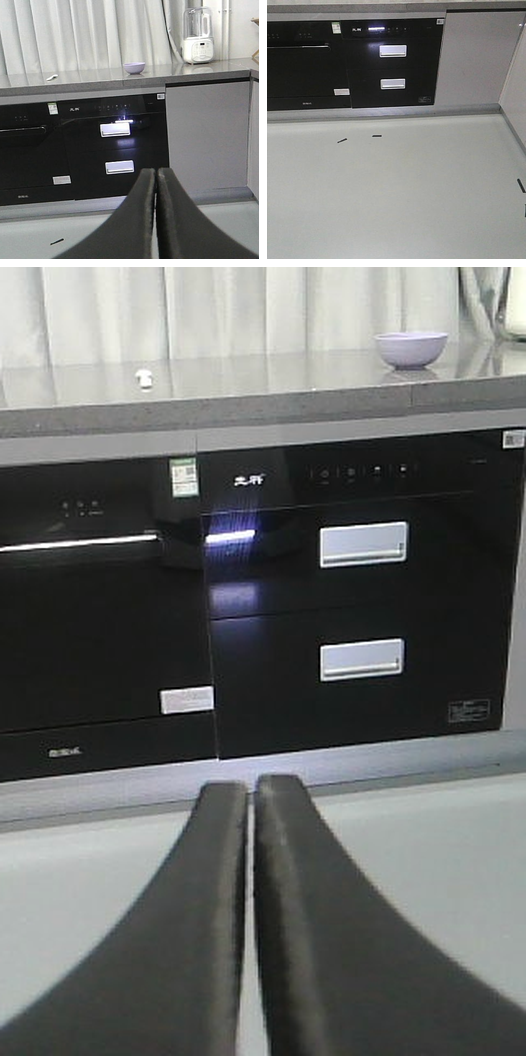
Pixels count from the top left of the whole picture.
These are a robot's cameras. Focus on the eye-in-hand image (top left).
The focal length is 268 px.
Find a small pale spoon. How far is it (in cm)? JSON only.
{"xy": [52, 77], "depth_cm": 163.9}
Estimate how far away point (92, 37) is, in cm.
195.7
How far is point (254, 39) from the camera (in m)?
1.994
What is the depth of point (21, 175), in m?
1.577
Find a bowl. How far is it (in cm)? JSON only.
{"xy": [134, 68], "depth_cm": 153.6}
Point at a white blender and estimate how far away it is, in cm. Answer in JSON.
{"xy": [198, 37], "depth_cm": 181.6}
